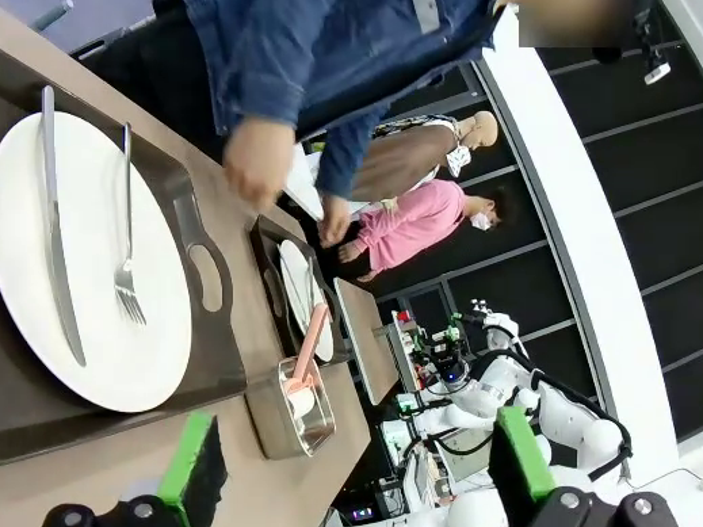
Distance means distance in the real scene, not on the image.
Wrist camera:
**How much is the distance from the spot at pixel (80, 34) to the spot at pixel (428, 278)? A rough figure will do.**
approximately 396cm

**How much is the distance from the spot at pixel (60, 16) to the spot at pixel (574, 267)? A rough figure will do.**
approximately 444cm

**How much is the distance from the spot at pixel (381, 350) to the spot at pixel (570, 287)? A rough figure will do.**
approximately 272cm

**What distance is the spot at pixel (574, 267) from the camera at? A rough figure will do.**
approximately 437cm

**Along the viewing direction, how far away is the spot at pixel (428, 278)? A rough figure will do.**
approximately 498cm

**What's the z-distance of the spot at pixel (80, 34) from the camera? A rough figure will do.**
approximately 170cm

